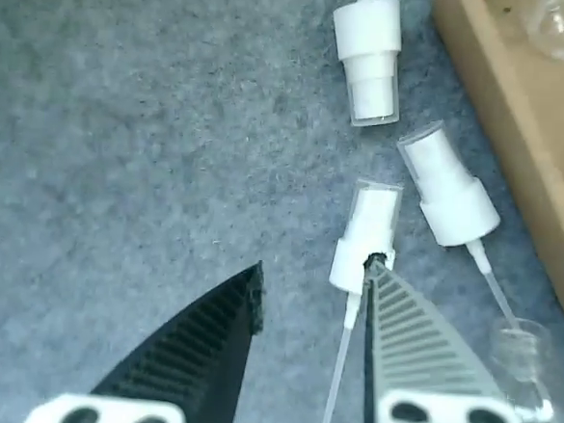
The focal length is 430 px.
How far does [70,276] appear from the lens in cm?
19.9

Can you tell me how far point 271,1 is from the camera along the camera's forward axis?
6.61 inches

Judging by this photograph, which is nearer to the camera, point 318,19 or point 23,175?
point 318,19

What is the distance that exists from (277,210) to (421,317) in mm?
87

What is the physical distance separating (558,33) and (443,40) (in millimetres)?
39

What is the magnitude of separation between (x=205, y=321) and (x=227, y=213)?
79mm

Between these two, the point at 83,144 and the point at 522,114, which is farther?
the point at 83,144

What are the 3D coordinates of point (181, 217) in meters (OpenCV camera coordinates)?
(-0.043, 0.002, 0.186)

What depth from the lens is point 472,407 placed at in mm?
75

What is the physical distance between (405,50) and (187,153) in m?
0.09

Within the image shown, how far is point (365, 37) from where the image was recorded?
147mm

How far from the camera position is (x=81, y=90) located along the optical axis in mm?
184

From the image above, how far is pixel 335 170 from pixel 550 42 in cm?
8.7

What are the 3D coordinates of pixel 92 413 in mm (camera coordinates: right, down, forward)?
(-33, 35, 75)

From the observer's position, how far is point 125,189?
0.19m

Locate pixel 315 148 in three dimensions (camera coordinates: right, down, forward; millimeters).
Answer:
(13, -25, 174)

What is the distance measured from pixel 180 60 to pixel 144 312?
4.37 inches

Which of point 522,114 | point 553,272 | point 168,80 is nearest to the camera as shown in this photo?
point 522,114

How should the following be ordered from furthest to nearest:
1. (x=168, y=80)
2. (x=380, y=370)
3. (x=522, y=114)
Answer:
(x=168, y=80) > (x=522, y=114) > (x=380, y=370)

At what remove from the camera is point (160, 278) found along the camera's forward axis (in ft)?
0.63

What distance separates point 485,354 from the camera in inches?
6.98

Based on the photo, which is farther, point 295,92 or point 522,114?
point 295,92

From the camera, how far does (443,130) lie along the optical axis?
0.500 feet
